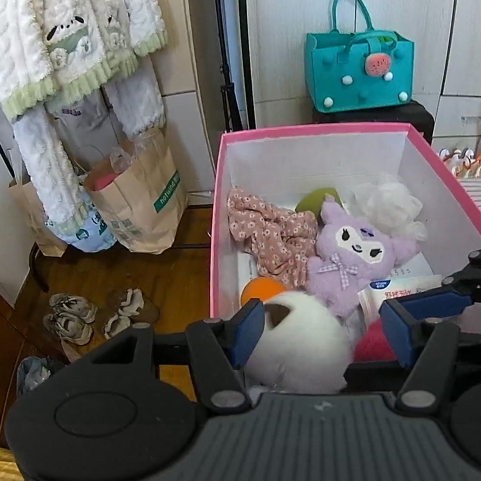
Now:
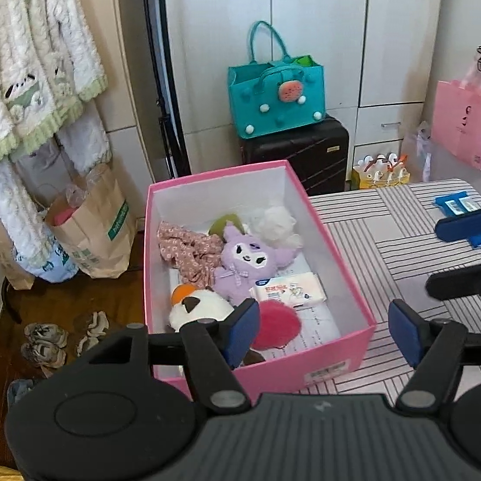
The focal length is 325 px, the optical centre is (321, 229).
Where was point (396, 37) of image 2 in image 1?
out of view
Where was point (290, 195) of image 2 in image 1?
[411, 170]
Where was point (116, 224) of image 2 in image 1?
[164, 195]
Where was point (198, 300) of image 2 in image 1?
[290, 308]
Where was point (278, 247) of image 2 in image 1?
[395, 237]
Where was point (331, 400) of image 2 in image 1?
on the gripper
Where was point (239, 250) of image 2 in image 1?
[346, 235]
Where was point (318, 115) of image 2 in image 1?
[404, 96]
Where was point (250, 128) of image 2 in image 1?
[329, 101]
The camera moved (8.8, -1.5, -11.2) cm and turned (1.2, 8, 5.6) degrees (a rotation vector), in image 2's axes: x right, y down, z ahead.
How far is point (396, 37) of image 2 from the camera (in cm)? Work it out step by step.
In image 1: out of view, so can't triangulate
Depth by eye: about 107.9 cm
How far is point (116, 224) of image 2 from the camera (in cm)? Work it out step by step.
In image 1: (164, 195)
Lens distortion: too large to triangulate
Depth by eye: about 98.1 cm
